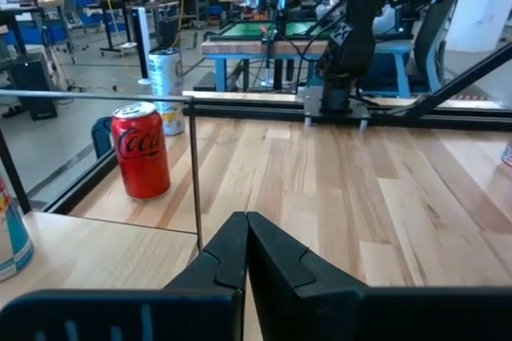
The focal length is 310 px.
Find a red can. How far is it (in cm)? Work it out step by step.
Pixel: (137, 134)
Edges: (116, 156), (165, 146)
Size in pixels = sqrt((165 - 116)**2 + (156 - 146)**2) = 50 px
Actual size ~ 6.3 cm
Distance from the camera = focal length * actual size / size in pixels = 310 * 6.3 / 50 = 39.1 cm
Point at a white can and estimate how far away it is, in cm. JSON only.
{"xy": [165, 58], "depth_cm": 53.5}
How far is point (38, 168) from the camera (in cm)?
233.9
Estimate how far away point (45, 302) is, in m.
0.035
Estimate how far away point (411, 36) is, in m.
1.536
